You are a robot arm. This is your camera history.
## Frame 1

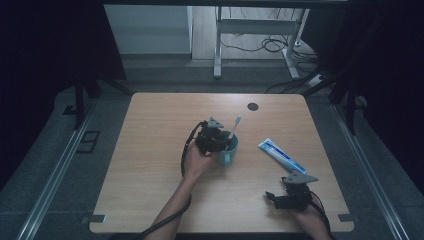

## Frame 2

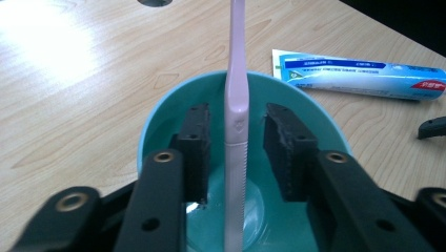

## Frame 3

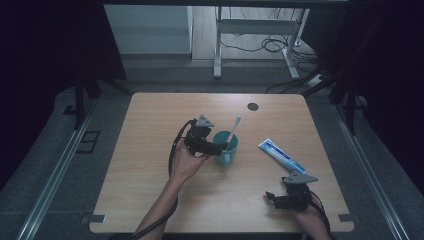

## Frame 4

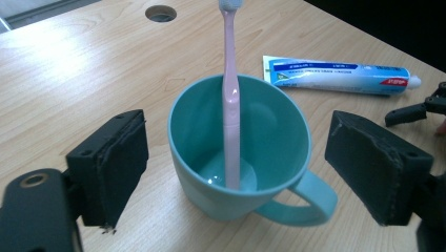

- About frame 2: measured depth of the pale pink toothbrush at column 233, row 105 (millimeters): 96
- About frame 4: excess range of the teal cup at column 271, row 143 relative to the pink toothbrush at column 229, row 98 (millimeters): 29
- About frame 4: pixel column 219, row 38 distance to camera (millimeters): 342
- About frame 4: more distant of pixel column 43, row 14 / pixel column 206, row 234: pixel column 43, row 14
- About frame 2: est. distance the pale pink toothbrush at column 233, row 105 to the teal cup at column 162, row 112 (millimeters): 31
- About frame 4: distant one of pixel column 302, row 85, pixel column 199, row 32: pixel column 199, row 32
